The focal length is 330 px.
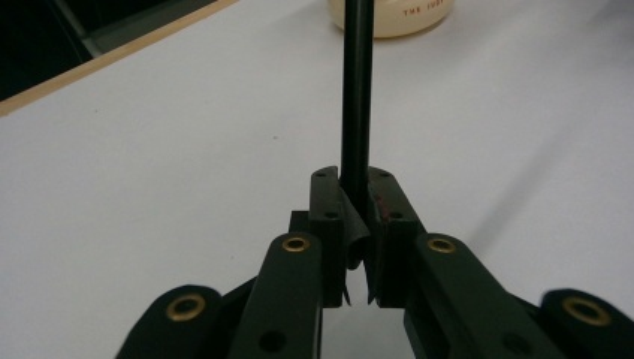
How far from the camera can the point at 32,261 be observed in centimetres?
16.1

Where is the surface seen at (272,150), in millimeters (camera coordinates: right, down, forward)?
(-26, -17, 187)

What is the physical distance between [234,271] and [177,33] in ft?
0.953

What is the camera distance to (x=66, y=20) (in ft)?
3.933

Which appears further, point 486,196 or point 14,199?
point 14,199

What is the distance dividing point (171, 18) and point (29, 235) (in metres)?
1.583

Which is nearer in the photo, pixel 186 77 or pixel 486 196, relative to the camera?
pixel 486 196

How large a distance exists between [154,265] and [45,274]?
0.185 feet

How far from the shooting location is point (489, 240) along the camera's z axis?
129 mm

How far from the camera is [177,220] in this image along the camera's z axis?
0.163 metres

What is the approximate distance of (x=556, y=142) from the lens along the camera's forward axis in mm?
157

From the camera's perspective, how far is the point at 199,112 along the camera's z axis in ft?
0.740

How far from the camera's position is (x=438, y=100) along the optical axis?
0.629 ft

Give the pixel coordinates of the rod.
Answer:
(356,97)

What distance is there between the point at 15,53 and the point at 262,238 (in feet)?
5.052

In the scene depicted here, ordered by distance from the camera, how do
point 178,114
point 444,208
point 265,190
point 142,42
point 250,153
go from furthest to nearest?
point 142,42
point 178,114
point 250,153
point 265,190
point 444,208

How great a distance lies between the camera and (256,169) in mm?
178

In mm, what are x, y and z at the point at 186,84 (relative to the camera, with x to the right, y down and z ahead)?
(-104, -76, 256)
